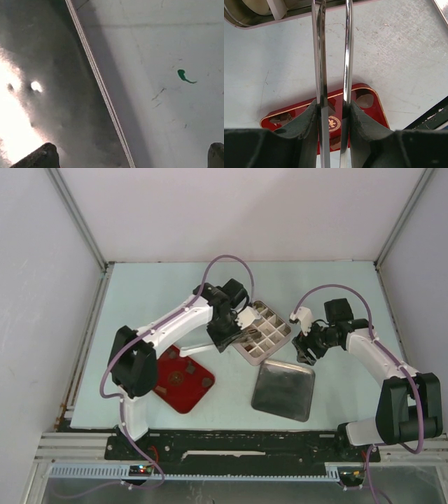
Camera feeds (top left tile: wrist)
Measure how far the spot at x=46, y=94 and the spot at x=168, y=165 are from each other. Measure in meters. Just the number. 0.087
Measure how far the spot at x=40, y=84 and the spot at x=167, y=10 are from each other. Measure in meters. Just the number. 0.086
Measure how far the spot at x=130, y=36 and the spot at x=57, y=66 are from each other. Measure in meters. Just the number. 0.047
Looking at this photo, what's the depth of the spot at x=57, y=66? Measure in meters. Just the number. 0.222
